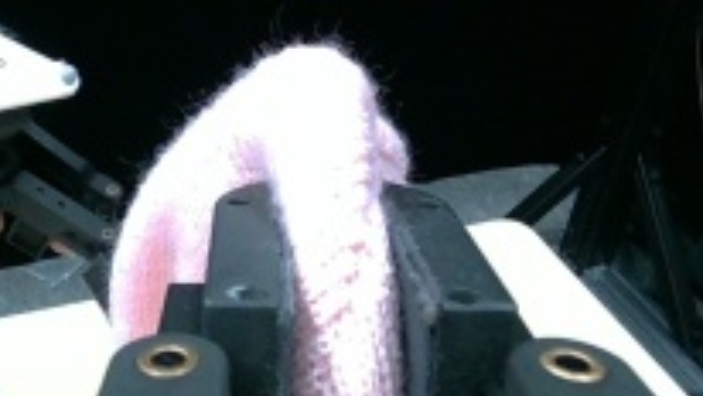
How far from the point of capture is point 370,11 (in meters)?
1.289

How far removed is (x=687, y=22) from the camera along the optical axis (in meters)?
1.426

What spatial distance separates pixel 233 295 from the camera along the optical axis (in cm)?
7.6

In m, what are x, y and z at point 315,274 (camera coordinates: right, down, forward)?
(-0.005, 0.009, 0.088)

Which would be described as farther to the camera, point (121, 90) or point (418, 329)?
point (121, 90)

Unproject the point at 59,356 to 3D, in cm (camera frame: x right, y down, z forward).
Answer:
(-22.0, 12.0, 53.6)

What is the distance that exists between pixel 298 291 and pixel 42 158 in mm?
250

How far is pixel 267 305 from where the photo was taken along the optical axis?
0.075 meters

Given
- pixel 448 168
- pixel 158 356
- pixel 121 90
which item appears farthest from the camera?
pixel 448 168

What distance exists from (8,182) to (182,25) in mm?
911

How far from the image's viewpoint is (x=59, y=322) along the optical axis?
0.562 meters

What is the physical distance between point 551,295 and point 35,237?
464 millimetres

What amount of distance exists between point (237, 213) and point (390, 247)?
0.020m

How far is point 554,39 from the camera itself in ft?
4.933

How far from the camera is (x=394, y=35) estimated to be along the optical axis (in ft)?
4.399

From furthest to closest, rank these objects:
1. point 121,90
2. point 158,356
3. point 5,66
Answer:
point 121,90 → point 5,66 → point 158,356

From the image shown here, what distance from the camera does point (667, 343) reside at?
1.628m

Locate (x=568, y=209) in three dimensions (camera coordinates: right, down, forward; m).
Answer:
(0.497, 0.027, 1.819)

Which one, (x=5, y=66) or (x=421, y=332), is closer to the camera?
(x=421, y=332)

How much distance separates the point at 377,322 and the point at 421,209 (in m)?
0.021

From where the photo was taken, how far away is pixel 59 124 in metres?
1.163

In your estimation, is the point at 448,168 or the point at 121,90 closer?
the point at 121,90

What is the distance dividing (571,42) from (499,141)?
243 millimetres
